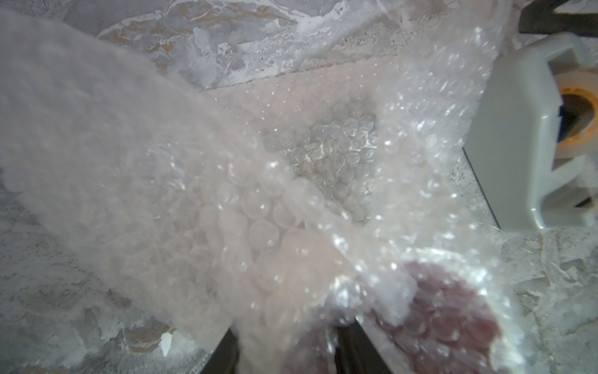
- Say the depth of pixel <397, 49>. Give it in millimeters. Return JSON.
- {"answer_mm": 160}
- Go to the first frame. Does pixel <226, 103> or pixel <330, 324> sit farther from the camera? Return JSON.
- {"answer": "pixel <226, 103>"}
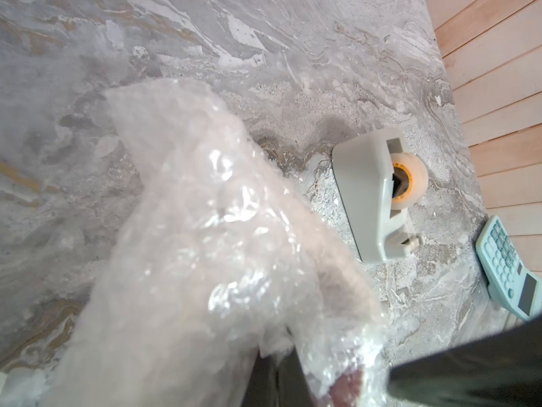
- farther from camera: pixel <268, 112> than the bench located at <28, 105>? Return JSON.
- {"answer": true}
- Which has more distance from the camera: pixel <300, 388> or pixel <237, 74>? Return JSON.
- {"answer": "pixel <237, 74>"}
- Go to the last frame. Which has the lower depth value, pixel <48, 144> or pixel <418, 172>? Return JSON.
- {"answer": "pixel <48, 144>"}
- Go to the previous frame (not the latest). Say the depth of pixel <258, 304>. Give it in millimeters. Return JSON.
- {"answer_mm": 79}
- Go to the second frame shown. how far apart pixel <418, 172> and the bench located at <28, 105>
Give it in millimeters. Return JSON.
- {"answer_mm": 262}
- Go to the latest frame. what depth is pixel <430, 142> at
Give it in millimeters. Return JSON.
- {"answer_mm": 336}
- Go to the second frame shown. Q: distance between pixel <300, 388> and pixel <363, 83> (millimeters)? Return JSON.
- {"answer_mm": 294}
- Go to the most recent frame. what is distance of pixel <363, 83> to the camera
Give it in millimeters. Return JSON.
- {"answer_mm": 270}
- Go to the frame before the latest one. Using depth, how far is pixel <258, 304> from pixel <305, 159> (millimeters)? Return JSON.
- {"answer_mm": 91}
